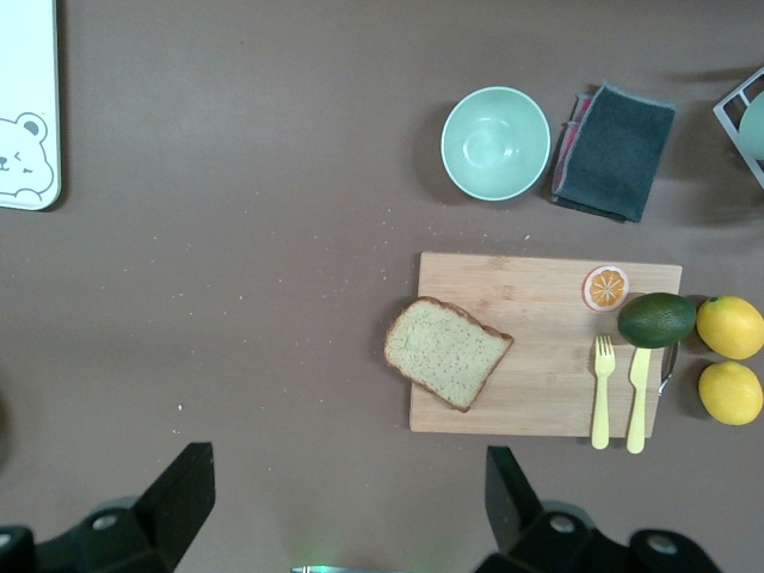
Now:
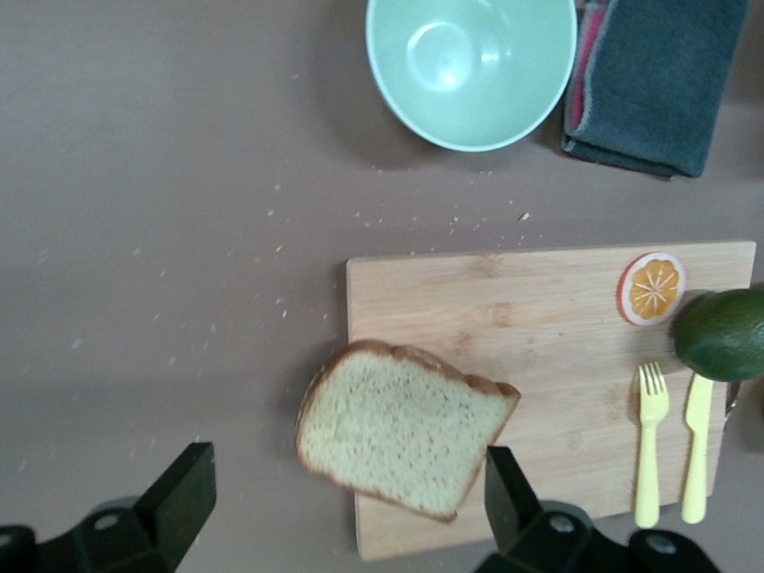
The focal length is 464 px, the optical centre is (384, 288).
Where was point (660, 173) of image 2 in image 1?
[617, 218]
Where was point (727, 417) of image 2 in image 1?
[663, 383]
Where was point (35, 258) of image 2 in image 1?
[269, 236]
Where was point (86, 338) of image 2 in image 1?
[285, 278]
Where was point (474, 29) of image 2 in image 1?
[500, 135]
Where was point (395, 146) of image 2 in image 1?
[454, 193]
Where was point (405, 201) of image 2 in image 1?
[456, 223]
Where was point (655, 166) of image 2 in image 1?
[610, 214]
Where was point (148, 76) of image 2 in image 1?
[333, 152]
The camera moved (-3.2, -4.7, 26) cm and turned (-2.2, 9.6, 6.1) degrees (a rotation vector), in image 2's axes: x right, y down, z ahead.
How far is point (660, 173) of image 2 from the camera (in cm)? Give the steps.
In image 1: (617, 218)
Lens distortion: small
Without the rotation = (617, 218) rotated by (2.2, -9.6, -6.1) degrees = (519, 186)
Disparity in x = 519 - 660 = -141 px
Pixels from centre = 519 - 384 = 135 px
Depth = (focal length * move right - pixels from centre * move ahead) / disparity = (464 * (-3.2) - 135 * 26) / (-141) = (-1484.8 - 3510) / (-141) = -4994.8 / (-141) = 35.4 cm
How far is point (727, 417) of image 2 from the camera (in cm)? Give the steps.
In image 1: (663, 383)
Lens distortion: small
Without the rotation = (663, 383) rotated by (2.2, -9.6, -6.1) degrees = (572, 334)
Disparity in x = 572 - 727 = -155 px
Pixels from centre = 572 - 384 = 188 px
Depth = (focal length * move right - pixels from centre * move ahead) / disparity = (464 * (-3.2) - 188 * 26) / (-155) = (-1484.8 - 4888) / (-155) = -6372.8 / (-155) = 41.1 cm
